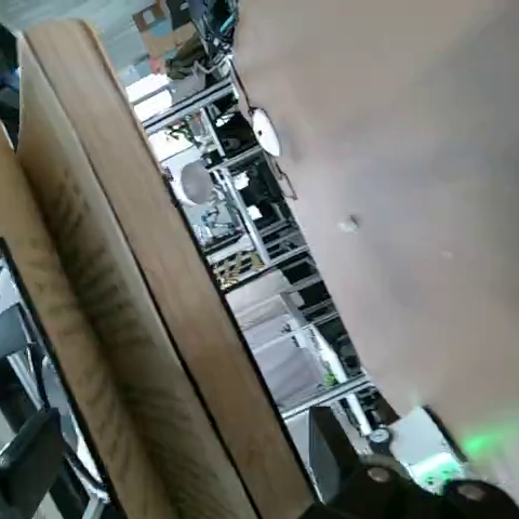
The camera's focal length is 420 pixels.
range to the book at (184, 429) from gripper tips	4 centimetres
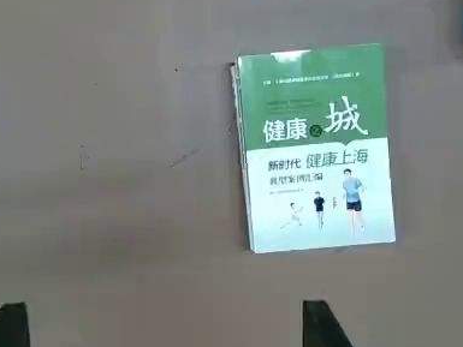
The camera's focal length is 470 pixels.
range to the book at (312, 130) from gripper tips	43 centimetres
